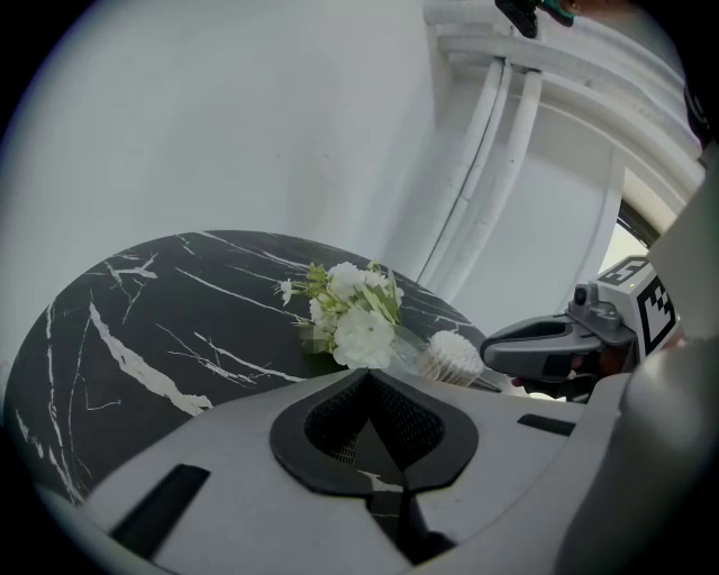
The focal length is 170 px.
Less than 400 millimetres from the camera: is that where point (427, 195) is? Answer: No
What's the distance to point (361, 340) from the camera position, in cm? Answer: 14.6 centimetres
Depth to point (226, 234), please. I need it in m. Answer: 0.352 metres
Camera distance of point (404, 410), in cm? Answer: 6.9 centimetres
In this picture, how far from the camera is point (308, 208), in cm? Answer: 53.2 centimetres
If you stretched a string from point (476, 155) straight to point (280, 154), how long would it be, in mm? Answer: 752 millimetres
